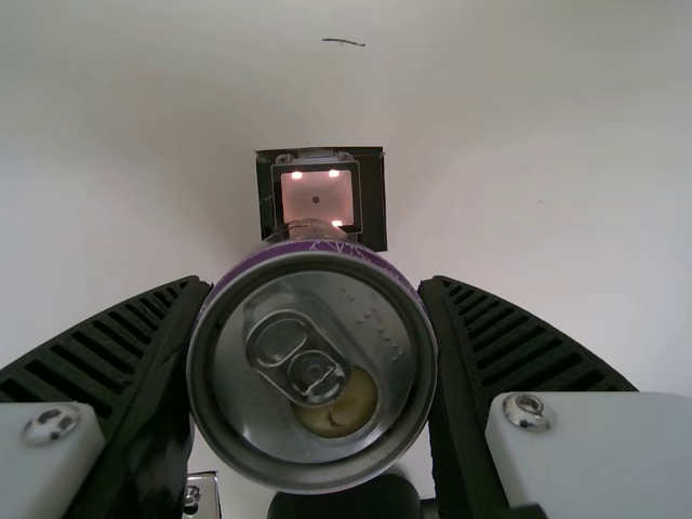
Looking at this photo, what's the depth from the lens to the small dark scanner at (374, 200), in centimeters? 23.4
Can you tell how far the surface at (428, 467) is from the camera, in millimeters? 263
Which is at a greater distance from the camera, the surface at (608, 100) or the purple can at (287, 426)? surface at (608, 100)
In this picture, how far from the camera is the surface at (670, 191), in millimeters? 254
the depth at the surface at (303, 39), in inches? 8.6
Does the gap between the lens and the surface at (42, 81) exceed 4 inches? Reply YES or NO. YES
